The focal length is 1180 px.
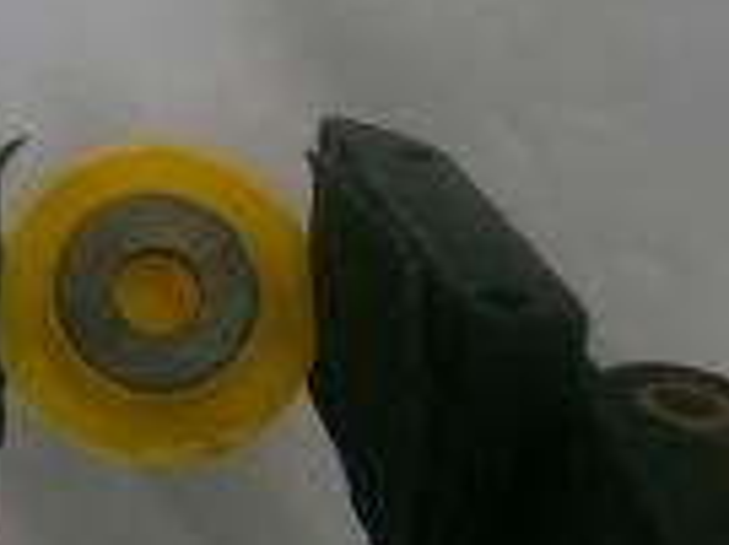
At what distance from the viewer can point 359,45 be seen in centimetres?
14.1

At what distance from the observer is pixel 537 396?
0.252 feet

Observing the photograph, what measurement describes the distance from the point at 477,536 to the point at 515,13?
0.08 metres

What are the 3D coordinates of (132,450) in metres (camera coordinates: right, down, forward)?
(-0.017, 0.013, 0.085)

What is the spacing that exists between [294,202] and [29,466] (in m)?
0.04

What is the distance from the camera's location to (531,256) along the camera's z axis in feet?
0.27

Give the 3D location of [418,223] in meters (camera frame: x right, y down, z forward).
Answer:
(0.003, -0.003, 0.083)

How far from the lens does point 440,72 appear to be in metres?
0.14

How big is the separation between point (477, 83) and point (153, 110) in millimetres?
38

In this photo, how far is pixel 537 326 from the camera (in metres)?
0.07

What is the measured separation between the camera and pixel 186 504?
0.14 metres

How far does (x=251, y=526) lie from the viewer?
13.8 centimetres

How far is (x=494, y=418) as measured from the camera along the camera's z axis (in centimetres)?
7.6

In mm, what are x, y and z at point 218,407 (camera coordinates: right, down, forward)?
(-11, 10, 87)

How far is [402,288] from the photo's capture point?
0.08 m
